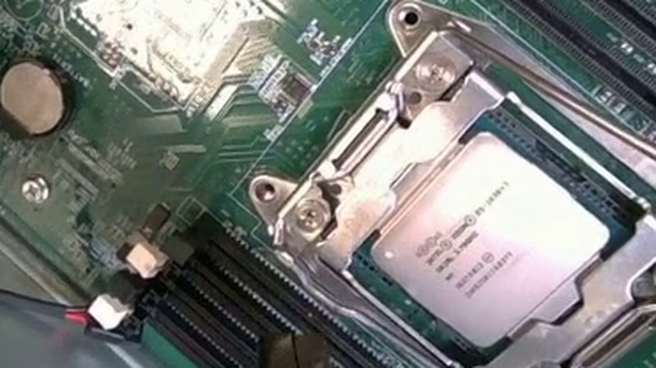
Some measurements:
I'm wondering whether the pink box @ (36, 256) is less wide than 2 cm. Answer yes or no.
Not in the image.

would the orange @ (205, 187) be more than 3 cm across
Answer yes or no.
Not in this picture.

